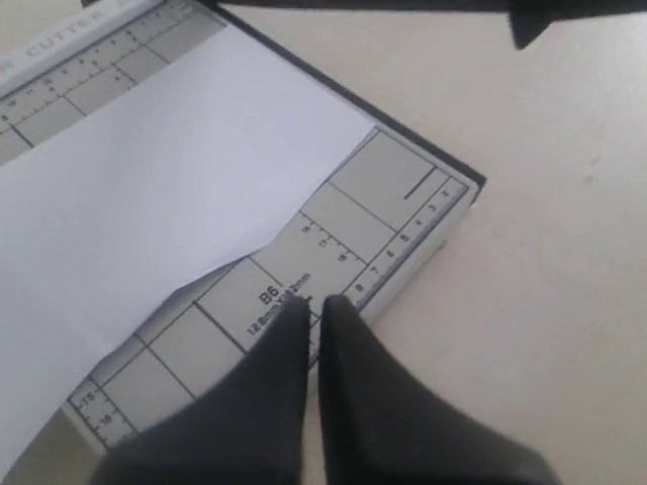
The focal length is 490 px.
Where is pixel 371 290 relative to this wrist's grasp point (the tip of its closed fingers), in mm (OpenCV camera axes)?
(22, -1, 70)

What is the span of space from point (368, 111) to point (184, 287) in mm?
120

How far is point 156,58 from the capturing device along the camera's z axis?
0.849ft

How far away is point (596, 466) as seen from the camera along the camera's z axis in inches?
7.61

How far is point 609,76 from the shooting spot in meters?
0.303

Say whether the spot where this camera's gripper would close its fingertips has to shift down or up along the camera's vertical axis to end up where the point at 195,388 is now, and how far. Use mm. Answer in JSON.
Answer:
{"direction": "down", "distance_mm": 31}

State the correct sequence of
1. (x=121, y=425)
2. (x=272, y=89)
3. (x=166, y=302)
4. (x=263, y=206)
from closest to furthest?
(x=121, y=425) → (x=166, y=302) → (x=263, y=206) → (x=272, y=89)

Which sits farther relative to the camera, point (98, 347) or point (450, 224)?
point (450, 224)

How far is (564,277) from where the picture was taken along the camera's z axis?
0.234 metres

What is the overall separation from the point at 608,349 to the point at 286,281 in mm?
146

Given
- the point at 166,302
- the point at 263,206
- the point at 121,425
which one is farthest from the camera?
the point at 263,206

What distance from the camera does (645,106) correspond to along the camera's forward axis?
11.40 inches

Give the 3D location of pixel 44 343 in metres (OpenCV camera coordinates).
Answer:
(-0.099, 0.045, 0.179)

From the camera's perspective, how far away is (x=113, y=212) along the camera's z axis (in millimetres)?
208

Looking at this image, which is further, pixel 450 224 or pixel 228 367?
pixel 450 224

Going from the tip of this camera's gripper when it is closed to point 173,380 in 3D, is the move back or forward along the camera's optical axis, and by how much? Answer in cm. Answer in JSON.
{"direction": "forward", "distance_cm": 5.2}

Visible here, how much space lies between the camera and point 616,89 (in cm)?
29.7

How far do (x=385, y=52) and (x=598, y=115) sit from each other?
0.433ft

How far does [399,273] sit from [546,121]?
154mm

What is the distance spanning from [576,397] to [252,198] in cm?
16.1

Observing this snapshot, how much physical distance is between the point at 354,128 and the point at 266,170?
0.156ft

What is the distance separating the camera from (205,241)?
200 mm

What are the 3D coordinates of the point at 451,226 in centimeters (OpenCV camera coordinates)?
(6.3, 0.3, 22.7)

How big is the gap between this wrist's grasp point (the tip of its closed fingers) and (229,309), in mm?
74

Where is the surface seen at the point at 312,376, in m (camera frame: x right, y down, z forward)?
(-0.001, 0.025, 0.079)

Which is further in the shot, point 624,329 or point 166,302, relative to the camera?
point 624,329

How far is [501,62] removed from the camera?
30.9cm
